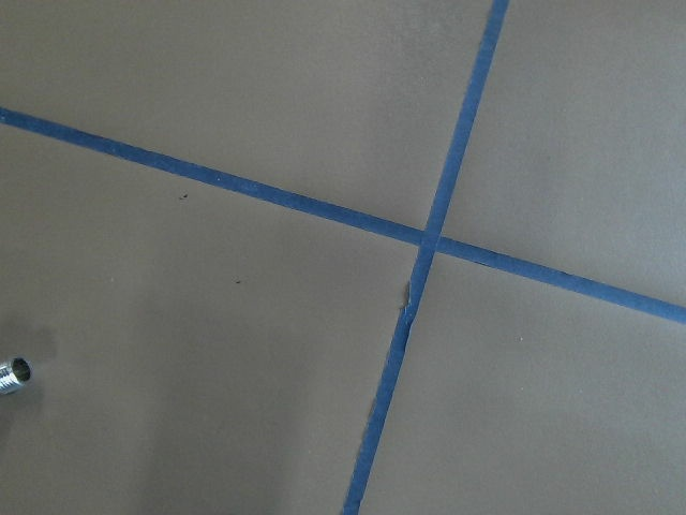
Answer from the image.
The 3D distance between the point at 360,363 and the point at 146,267 comes to 150 mm.
The point at 360,363 sits 315 mm from the camera.
The point at 109,444 appears at a camera distance of 314 mm.
Seen from the camera, the point at 146,267 lies at a depth of 318 mm.
The segment joining the point at 20,159 and the point at 420,223 has a length of 263 mm.
The point at 665,147 and the point at 109,444 sit about 403 mm from each other.
The point at 422,200 appears at a camera distance of 319 mm.
The point at 665,147 is at a depth of 319 mm.
